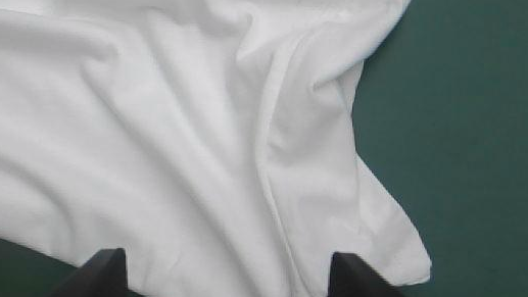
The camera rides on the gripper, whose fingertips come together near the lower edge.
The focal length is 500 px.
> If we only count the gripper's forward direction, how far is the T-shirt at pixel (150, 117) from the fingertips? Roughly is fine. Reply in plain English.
21 cm ahead.
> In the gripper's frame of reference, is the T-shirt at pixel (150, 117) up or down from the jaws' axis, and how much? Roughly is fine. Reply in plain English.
Shift 2 cm down.
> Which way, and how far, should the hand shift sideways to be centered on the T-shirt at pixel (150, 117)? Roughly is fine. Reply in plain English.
About 5 cm to the left.
